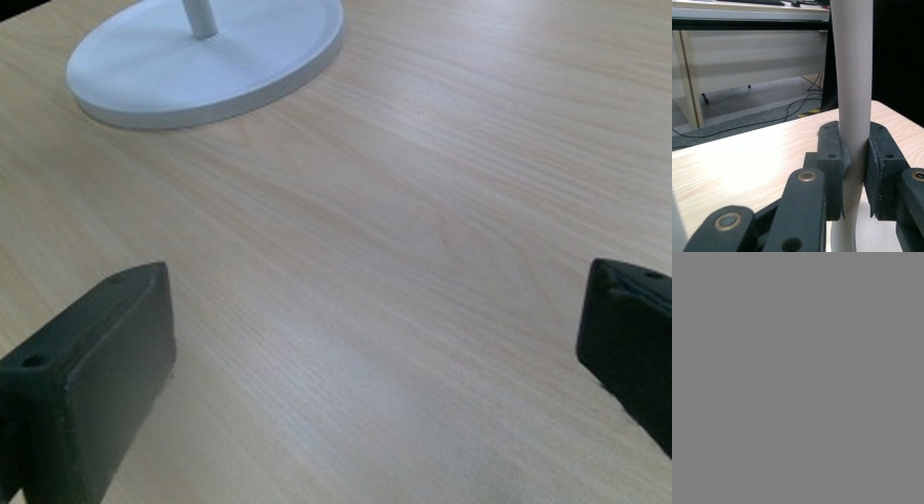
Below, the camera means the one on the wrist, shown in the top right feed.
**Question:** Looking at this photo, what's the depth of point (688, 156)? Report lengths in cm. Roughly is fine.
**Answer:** 42 cm

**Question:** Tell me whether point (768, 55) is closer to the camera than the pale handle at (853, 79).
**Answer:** no

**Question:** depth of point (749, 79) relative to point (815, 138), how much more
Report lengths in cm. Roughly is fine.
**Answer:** 107 cm

